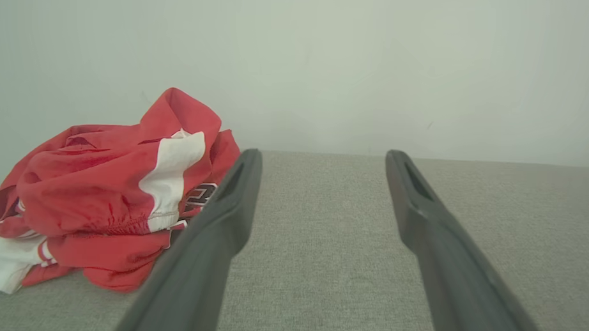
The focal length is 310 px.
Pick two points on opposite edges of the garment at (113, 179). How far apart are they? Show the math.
True size: about 22.1 cm
Endpoints: (30, 284), (183, 93)
Apparent size = sqrt((183 - 30)^2 + (284 - 93)^2) = 245 px
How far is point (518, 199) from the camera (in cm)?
38.5
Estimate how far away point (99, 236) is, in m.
0.23
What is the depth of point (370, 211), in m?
0.34
